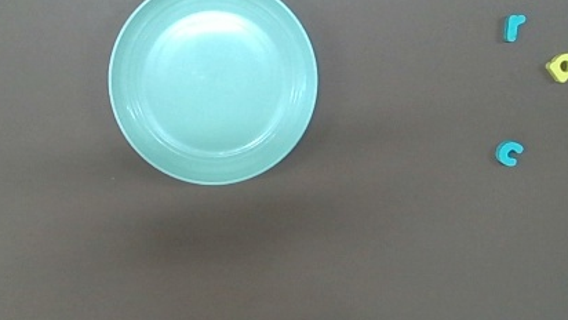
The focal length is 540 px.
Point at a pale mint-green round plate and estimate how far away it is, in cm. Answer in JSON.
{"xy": [211, 64], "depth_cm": 51.9}
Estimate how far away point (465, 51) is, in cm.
52.0
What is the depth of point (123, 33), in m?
0.50
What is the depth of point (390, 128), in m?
0.54
